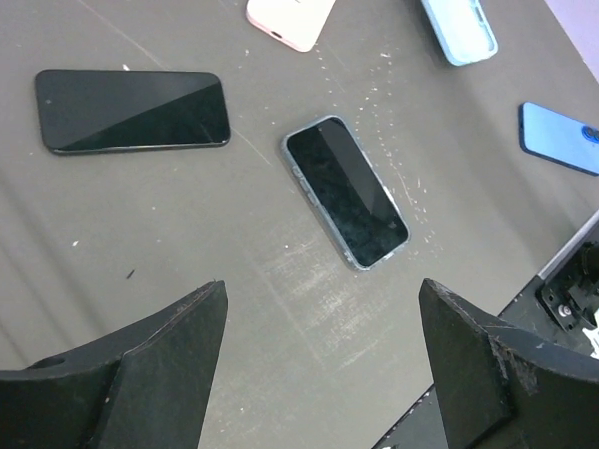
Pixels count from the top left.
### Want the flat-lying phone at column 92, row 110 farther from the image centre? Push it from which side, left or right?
Right.

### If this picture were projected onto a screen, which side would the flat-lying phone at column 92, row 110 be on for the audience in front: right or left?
Left.

